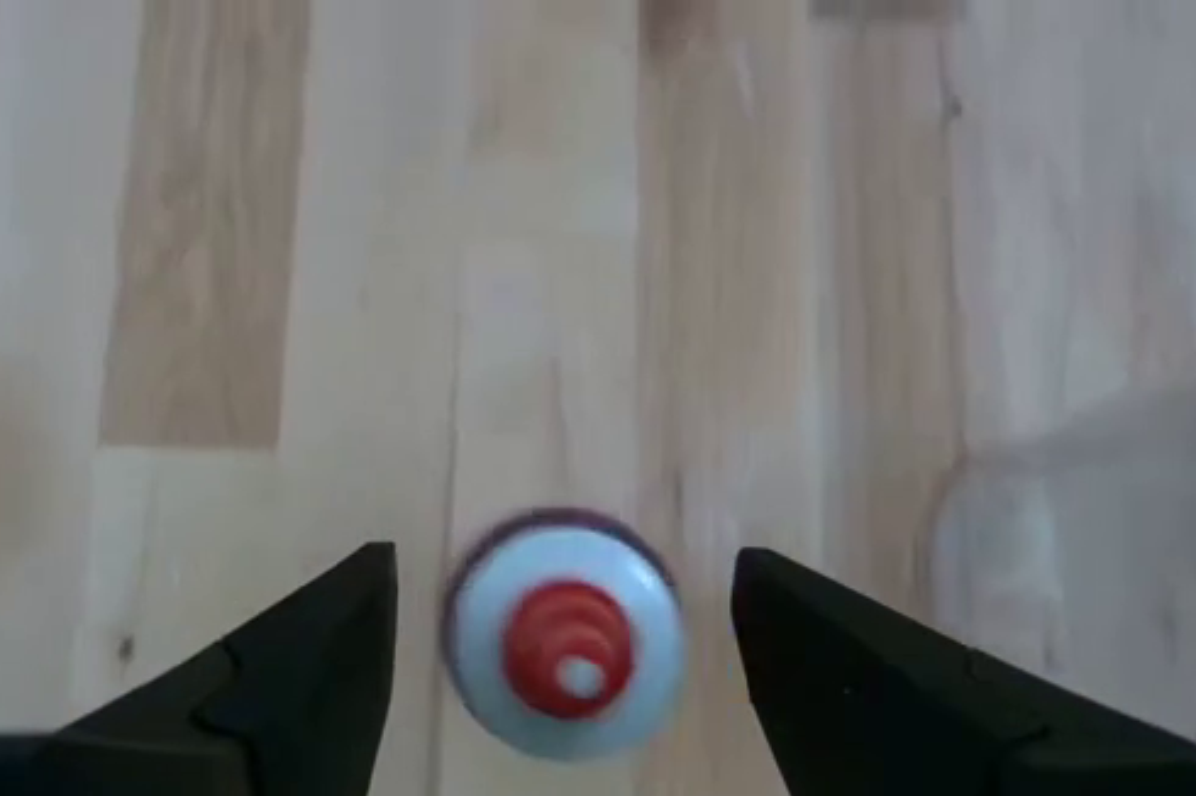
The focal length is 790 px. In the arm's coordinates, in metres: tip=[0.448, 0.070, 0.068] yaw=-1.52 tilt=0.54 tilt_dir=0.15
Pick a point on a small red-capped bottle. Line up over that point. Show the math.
Small red-capped bottle: at (562, 643)
Going straight down, the gripper lands at: (571, 578)
Error right in the image ~ -0.001 m
Error up in the image ~ -0.007 m
Image right, in the arm's axes = (cos(yaw), sin(yaw)) = (cos(-1.52), sin(-1.52)) = (0.051, -0.999)
Image up, in the arm's axes = (-sin(yaw), cos(yaw)) = (0.999, 0.051)
Move = error right * image right + error up * image up = -0.001 * (0.051, -0.999) + (-0.007) * (0.999, 0.051) = (-0.007, 0.001) m
New position = tip + move = (0.448, 0.070) + (-0.007, 0.001) = (0.441, 0.071) m
Distance to move = sqrt((-0.007)**2 + 0.001**2) = 0.007 m
Lined up before moving (within 0.02 m)? 0.007 < 0.02, so yes
